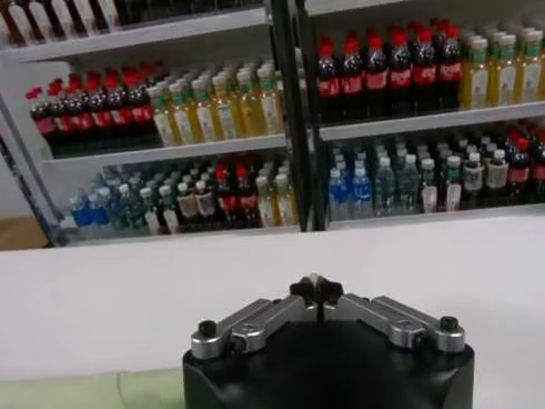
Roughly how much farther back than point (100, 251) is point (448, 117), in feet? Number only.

1.6

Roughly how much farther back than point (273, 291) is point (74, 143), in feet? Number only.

3.1

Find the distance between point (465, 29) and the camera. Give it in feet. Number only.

4.0

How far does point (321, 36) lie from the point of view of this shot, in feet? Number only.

4.2

